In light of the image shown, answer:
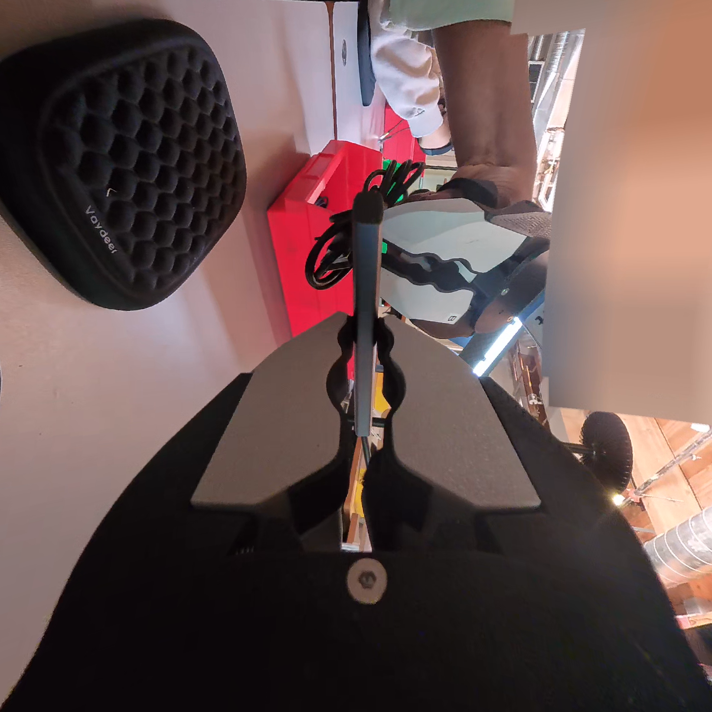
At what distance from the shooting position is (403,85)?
695 mm

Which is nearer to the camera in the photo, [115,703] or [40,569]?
[115,703]

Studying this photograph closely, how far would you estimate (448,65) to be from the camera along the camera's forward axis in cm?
23.1

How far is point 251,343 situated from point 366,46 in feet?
2.220

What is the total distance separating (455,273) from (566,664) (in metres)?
0.176

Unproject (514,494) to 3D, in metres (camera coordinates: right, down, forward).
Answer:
(0.030, 0.026, 0.066)

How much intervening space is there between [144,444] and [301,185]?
0.299m

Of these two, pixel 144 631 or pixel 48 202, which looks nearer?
pixel 144 631

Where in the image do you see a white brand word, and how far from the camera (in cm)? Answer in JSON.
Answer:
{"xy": [101, 230], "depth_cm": 17.0}

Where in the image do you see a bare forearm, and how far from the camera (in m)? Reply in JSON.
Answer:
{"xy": [486, 105], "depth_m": 0.225}

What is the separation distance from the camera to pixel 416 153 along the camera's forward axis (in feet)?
4.135

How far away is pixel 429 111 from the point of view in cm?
75.7

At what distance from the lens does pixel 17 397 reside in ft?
0.546

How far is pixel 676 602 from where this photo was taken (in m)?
2.679

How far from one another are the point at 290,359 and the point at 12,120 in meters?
0.148

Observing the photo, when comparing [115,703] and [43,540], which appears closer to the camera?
[115,703]

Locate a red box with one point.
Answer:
(310,240)

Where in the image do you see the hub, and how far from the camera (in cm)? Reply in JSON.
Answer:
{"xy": [365, 285], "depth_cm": 11.0}

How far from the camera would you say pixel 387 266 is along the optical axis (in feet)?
0.514

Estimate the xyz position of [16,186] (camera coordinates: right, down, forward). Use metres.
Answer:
(-0.136, -0.069, 0.142)

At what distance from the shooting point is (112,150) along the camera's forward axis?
169 millimetres
